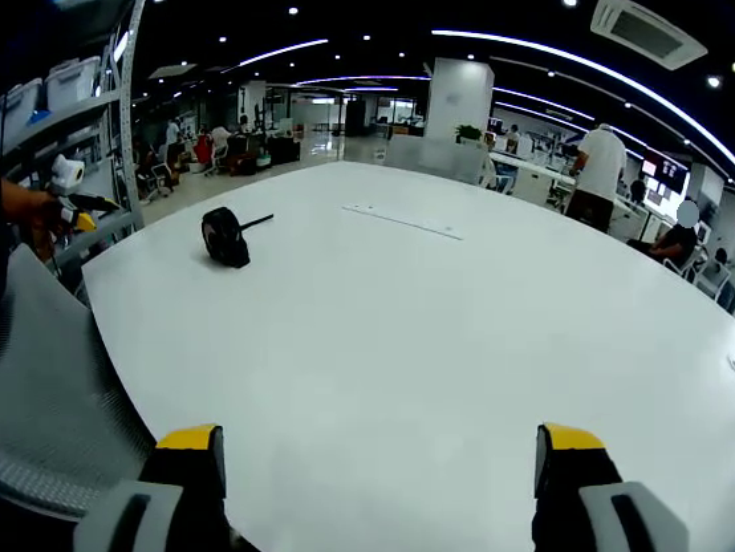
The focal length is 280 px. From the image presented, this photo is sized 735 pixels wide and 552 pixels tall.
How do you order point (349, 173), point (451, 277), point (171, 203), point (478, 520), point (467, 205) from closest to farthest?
point (478, 520) < point (451, 277) < point (467, 205) < point (349, 173) < point (171, 203)

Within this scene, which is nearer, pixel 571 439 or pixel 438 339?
pixel 571 439

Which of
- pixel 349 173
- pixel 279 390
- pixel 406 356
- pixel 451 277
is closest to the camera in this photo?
pixel 279 390

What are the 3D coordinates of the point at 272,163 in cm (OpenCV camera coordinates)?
(-168.5, -200.3, 447.4)

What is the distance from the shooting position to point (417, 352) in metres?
0.29

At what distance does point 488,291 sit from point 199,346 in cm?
40.2

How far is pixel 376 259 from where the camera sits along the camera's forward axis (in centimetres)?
45.7

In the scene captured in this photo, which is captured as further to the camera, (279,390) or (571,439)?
(279,390)

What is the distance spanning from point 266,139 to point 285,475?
5.26 meters

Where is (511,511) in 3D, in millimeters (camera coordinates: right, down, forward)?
(110, 180, 135)

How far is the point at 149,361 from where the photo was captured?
240 millimetres

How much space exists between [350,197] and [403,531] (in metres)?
0.75

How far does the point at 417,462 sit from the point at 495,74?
6.84 m

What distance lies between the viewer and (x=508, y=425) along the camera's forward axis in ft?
0.68

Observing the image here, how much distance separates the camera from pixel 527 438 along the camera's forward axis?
0.630 feet

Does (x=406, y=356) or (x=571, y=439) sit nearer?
(x=571, y=439)

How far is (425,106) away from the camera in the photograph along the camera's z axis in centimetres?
525.8

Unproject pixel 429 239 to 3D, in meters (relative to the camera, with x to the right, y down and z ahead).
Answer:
(0.122, -0.073, 0.542)

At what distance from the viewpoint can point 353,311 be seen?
0.34 meters

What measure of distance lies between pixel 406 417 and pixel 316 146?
233.60 inches

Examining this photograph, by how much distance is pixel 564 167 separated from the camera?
4.13m

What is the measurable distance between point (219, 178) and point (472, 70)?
16.985 feet

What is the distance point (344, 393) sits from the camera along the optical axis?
0.24m
